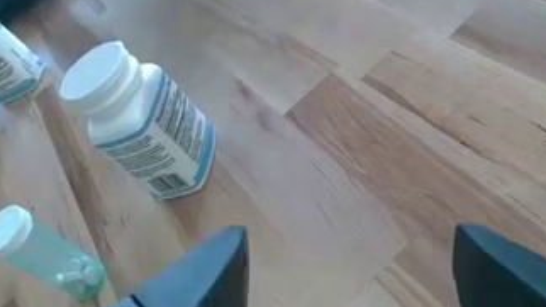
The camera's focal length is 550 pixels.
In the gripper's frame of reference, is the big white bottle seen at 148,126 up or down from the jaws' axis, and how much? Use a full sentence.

The up/down move of the end effector in its own frame that lines it up with the big white bottle seen at 148,126 is 0.029 m down.

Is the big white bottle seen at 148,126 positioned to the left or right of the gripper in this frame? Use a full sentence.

With the gripper as reference, the big white bottle seen at 148,126 sits to the left.

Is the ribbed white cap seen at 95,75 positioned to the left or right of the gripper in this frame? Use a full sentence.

With the gripper as reference, the ribbed white cap seen at 95,75 sits to the left.

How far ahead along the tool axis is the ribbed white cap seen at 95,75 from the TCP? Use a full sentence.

The along-axis distance from the fingertips to the ribbed white cap seen at 95,75 works out to 0.170 m.

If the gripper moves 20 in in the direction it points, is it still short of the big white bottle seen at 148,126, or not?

no

